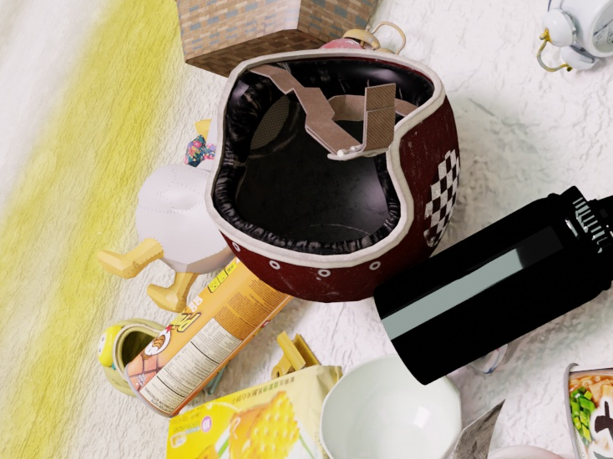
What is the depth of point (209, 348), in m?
0.77
